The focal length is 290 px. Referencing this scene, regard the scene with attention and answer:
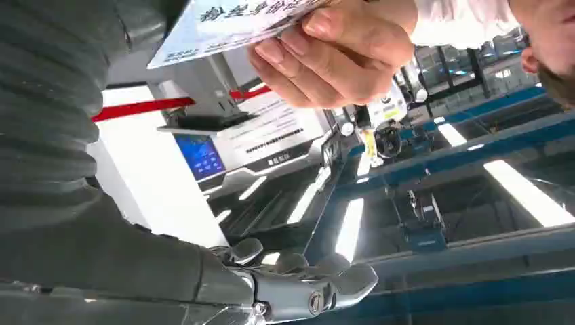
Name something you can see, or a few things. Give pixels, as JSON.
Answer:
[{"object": "card", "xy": [231, 20]}]

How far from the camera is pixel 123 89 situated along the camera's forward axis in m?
2.42
